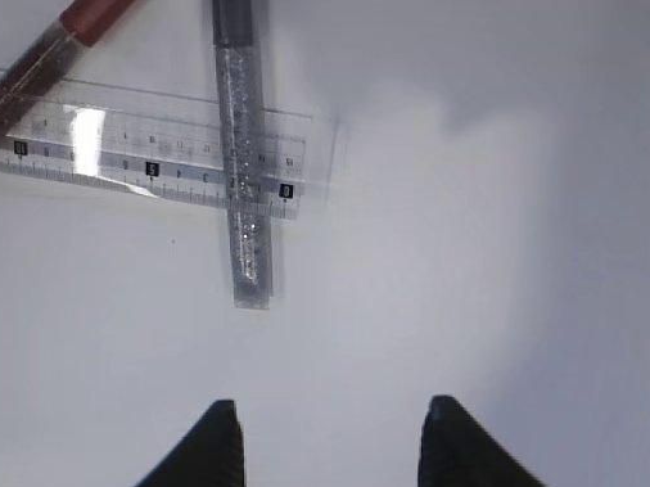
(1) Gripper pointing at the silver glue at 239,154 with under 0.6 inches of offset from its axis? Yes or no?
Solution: no
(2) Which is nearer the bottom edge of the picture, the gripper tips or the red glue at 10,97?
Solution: the gripper tips
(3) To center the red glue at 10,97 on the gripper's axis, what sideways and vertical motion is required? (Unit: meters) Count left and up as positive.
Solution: (0.112, 0.040)
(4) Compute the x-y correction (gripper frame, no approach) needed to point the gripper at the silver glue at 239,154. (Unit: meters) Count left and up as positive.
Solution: (0.029, 0.022)
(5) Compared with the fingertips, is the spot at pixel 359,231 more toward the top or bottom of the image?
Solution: top
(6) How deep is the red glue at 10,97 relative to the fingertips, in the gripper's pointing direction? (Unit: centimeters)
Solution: 14.2
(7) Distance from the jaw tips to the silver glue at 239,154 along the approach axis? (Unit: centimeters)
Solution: 12.7
